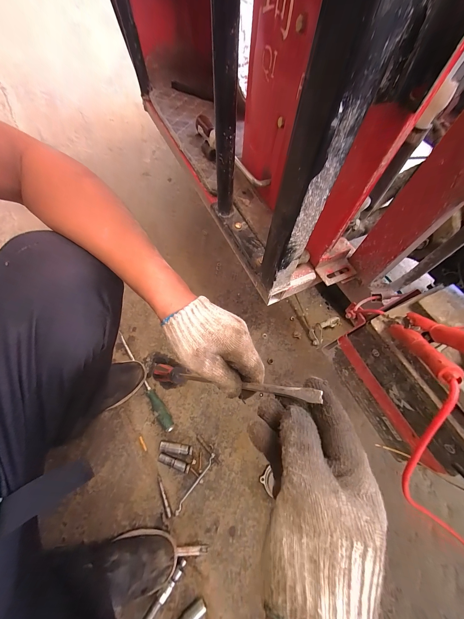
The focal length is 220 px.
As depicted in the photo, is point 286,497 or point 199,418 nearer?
point 286,497

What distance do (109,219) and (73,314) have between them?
0.368ft

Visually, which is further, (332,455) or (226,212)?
(226,212)

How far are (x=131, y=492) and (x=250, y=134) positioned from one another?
84.4 centimetres

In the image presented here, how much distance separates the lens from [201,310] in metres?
0.241

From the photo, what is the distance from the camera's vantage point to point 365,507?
150 millimetres

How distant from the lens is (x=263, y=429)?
20.6 cm

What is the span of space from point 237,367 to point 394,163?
13.07 inches

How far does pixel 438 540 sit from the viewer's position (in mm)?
492

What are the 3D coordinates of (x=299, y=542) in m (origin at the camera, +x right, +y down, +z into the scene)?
(0.041, 0.141, 0.134)

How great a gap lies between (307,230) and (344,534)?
274mm

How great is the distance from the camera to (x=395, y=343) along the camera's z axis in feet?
0.841

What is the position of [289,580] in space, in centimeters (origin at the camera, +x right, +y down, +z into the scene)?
(3.3, 15.8, 12.9)

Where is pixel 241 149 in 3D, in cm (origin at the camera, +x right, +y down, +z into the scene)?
(2.4, -39.5, 54.8)

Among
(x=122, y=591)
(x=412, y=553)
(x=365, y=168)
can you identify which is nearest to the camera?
(x=365, y=168)

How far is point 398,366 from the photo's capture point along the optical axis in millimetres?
255

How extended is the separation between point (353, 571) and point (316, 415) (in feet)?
0.304

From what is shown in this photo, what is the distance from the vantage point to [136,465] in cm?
50.9

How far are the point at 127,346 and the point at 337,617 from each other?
63.8 cm

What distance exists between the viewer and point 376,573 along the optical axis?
0.430ft

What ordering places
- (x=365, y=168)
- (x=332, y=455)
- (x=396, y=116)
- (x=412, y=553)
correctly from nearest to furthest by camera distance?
(x=332, y=455)
(x=396, y=116)
(x=365, y=168)
(x=412, y=553)

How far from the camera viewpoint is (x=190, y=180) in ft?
2.979
